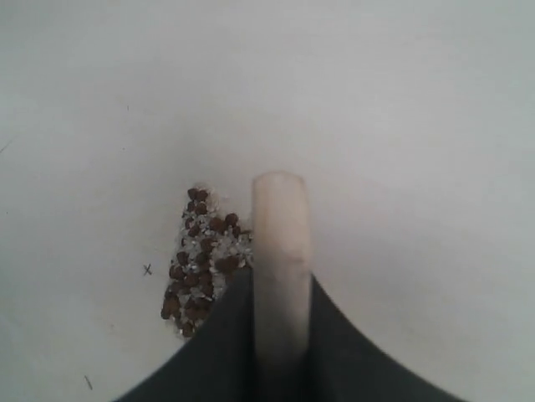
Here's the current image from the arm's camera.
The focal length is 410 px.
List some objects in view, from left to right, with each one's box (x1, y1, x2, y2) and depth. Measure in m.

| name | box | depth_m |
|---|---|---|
| brown round seed | [169, 265, 185, 280] | 0.247 |
| brown round seed | [176, 251, 189, 266] | 0.245 |
| brown round seed | [184, 273, 199, 287] | 0.237 |
| brown round seed | [188, 224, 201, 237] | 0.243 |
| brown round seed | [195, 203, 207, 215] | 0.246 |
| brown round seed | [195, 252, 209, 265] | 0.232 |
| brown round seed | [196, 189, 209, 202] | 0.249 |
| brown round seed | [199, 271, 212, 285] | 0.228 |
| brown round seed | [200, 237, 215, 253] | 0.231 |
| brown round seed | [200, 283, 214, 297] | 0.225 |
| brown round seed | [209, 217, 226, 234] | 0.234 |
| brown round seed | [225, 214, 238, 226] | 0.229 |

